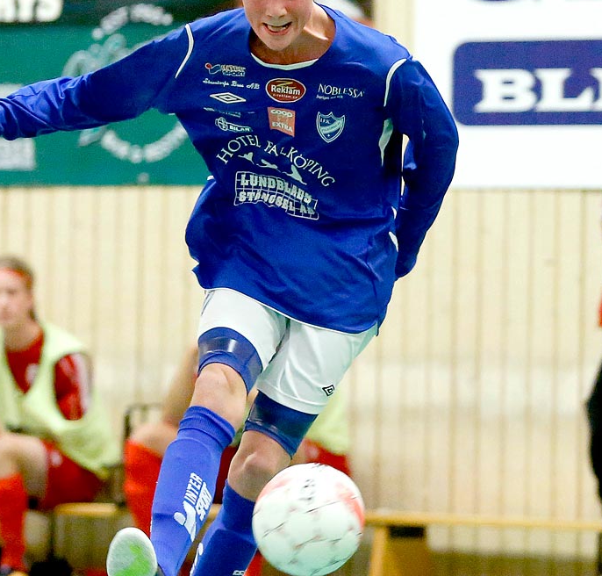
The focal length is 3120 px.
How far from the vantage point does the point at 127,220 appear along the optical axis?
51.2ft

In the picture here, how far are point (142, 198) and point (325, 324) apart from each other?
27.8ft

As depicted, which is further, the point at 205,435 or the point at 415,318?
the point at 415,318

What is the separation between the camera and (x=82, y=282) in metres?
15.8

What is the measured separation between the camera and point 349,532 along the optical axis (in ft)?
20.7

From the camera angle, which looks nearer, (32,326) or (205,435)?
(205,435)

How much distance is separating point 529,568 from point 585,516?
13.9 inches

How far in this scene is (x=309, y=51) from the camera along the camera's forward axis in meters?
7.10

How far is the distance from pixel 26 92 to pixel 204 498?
49.0 inches

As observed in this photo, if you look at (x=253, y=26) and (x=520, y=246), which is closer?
(x=253, y=26)

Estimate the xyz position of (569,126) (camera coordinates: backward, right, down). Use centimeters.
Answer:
(-1456, 125, -75)

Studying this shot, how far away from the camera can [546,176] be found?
14587 mm

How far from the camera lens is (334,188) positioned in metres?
7.28

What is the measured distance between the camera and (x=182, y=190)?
15.4 meters

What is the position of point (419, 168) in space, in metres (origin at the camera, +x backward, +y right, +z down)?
(-7.58, 0.29, -0.29)

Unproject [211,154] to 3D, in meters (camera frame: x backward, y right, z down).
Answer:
(-7.38, -0.21, -0.31)

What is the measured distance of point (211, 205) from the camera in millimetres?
7343

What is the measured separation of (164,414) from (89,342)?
2189 mm

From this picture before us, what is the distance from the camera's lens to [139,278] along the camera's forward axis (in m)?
15.6

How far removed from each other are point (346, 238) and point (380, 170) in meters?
0.21

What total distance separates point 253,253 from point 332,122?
350 millimetres
